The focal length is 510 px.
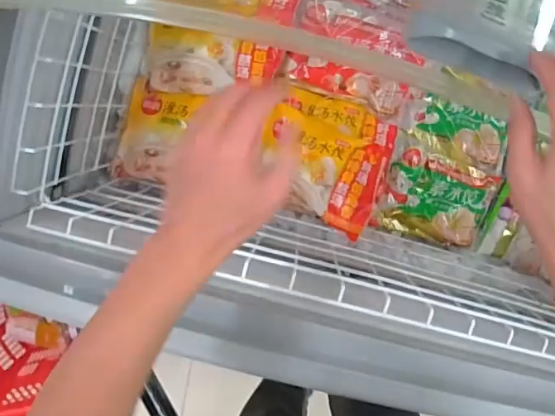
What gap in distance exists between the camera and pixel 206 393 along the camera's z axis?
4.480ft

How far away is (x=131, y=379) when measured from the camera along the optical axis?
1.020 feet

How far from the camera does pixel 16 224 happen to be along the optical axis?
58.3cm

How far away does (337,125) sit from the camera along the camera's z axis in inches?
34.87

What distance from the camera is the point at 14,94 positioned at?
53.8 cm

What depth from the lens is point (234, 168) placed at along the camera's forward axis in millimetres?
329

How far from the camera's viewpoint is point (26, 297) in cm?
51.6
